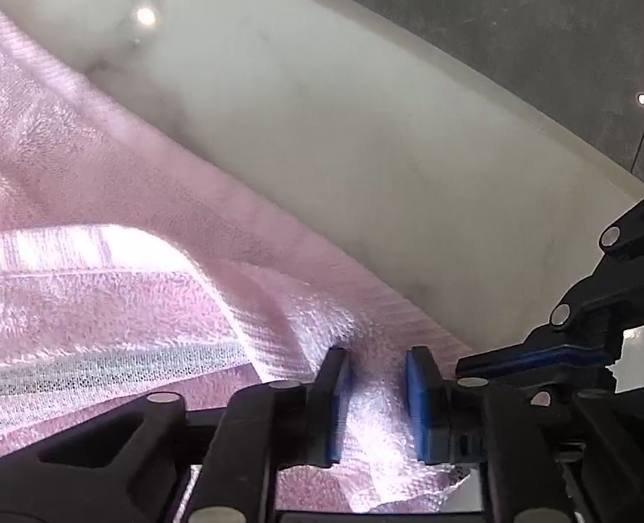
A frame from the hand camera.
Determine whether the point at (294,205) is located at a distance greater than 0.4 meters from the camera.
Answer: No
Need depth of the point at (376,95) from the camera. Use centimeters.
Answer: About 21.2 centimeters
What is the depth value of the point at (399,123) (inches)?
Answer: About 8.2 inches
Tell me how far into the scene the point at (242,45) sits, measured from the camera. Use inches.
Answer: About 8.4 inches
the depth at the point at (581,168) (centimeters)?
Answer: About 21.1 centimeters
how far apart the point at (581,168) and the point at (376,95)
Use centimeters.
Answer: About 9.1 centimeters
